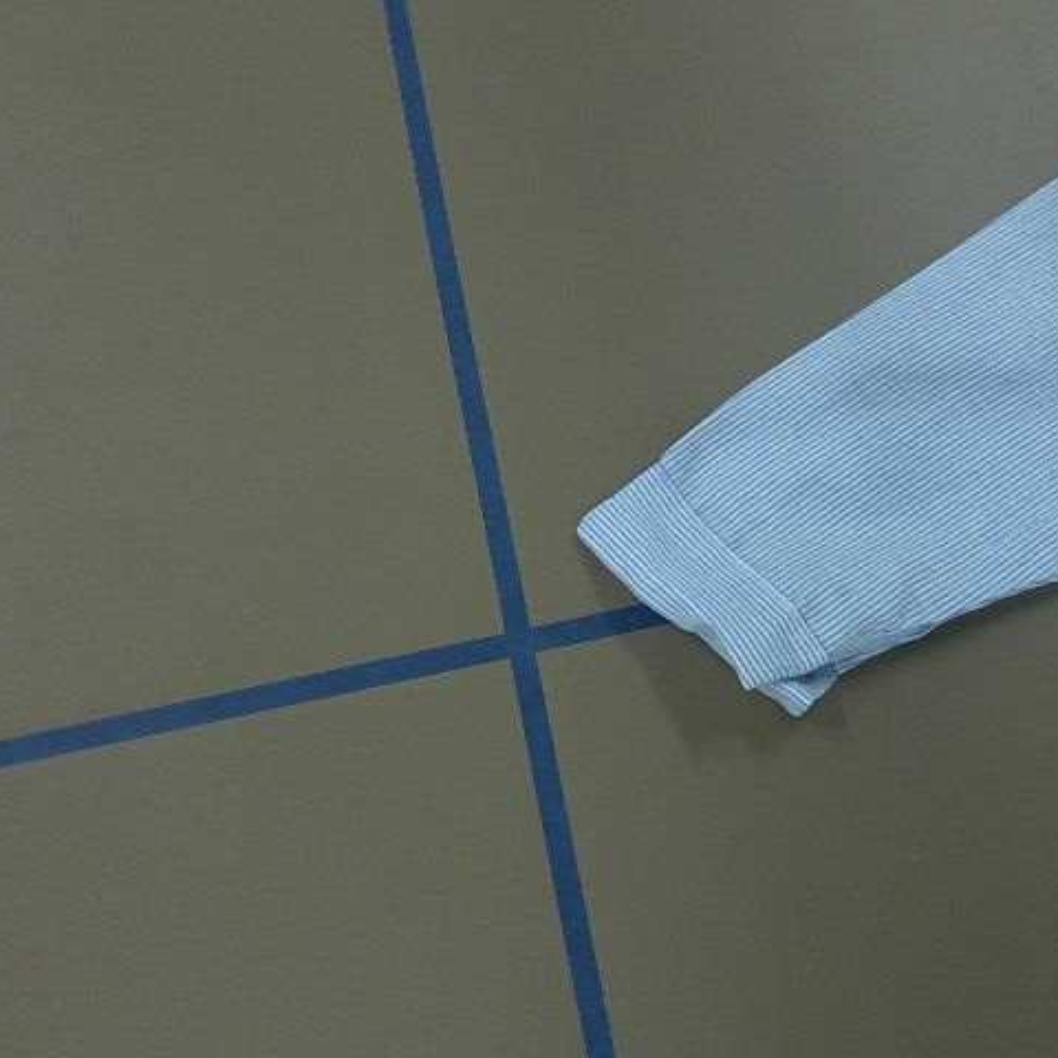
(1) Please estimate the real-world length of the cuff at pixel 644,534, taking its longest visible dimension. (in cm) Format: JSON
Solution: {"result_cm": 11.1}
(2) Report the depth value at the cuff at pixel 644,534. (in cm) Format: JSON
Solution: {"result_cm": 40.5}
